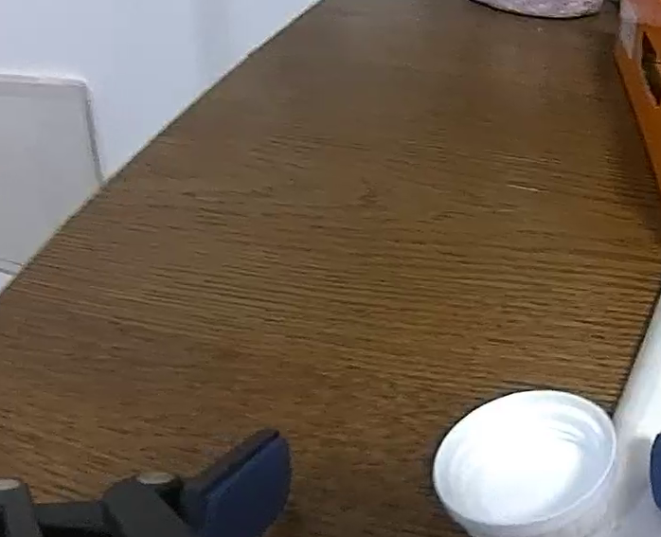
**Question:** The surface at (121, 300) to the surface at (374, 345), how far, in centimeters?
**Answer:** 8.7 centimeters

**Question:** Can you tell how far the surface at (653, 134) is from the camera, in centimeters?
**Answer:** 28.6 centimeters

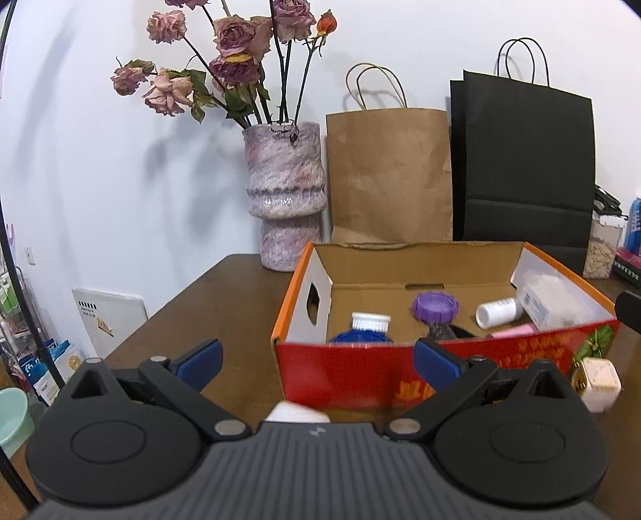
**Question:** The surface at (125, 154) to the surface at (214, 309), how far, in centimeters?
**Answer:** 54.3 centimeters

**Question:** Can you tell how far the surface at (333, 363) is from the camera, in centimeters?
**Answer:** 19.8 centimeters

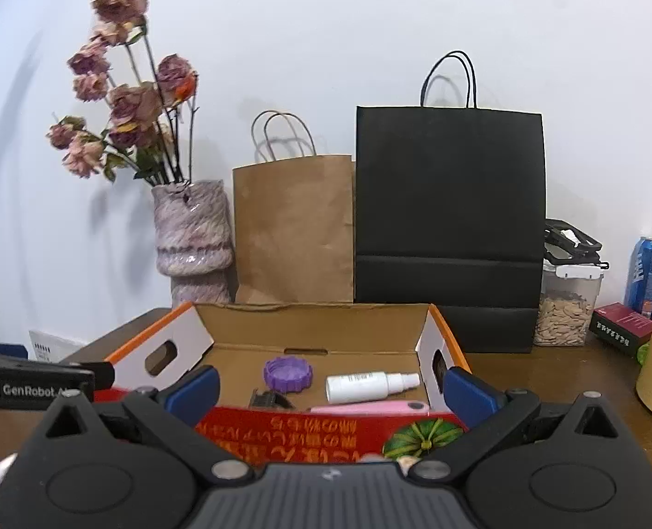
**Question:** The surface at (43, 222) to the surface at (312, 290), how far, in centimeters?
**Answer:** 88.8 centimeters

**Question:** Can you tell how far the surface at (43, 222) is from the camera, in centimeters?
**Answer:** 77.4 centimeters

